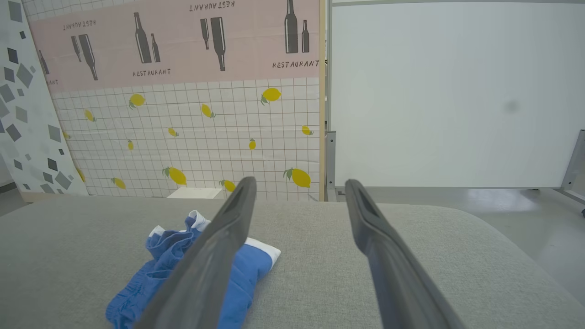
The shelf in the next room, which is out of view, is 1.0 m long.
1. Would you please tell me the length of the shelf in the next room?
The shelf in the next room is 1.0 m long.
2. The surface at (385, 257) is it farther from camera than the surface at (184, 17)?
no
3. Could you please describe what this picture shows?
A crumpled blue and white cloth item lies on a grey surface in front of two gripper fingers, with patterned panels and a plain white board behind it.
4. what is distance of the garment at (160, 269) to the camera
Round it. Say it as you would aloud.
twenty-four centimetres
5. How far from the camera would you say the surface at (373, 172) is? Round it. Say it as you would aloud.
one hundred fourteen centimetres
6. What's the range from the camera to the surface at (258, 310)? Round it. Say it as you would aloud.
twenty-five centimetres
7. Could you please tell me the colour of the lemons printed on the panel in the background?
Yellow
